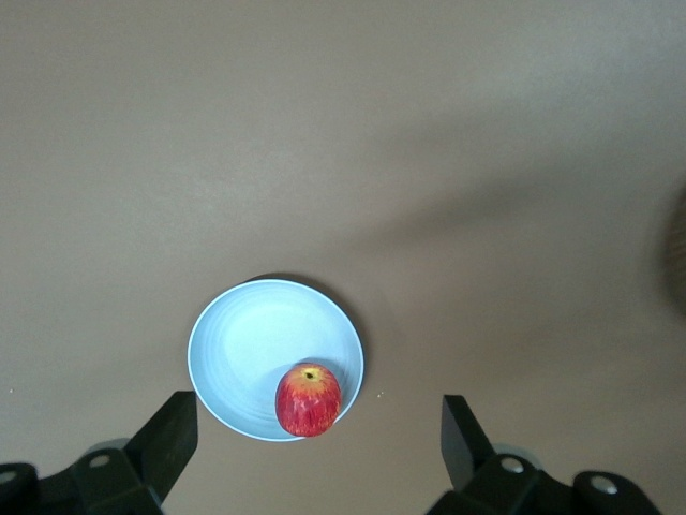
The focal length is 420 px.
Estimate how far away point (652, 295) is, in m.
0.466
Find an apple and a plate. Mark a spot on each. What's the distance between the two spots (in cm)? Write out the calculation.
Apple: at (310, 399), depth ~ 43.4 cm
Plate: at (247, 342), depth ~ 48.2 cm
Gap in the image plane ~ 9.2 cm
Depth gap = 48.2 - 43.4 = 4.8 cm
Straight-line distance = sqrt(gap in the image plane**2 + depth gap**2) = sqrt(9.2**2 + 4.8**2) = 10.4 cm
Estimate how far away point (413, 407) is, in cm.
50.3
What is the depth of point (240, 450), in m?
0.522
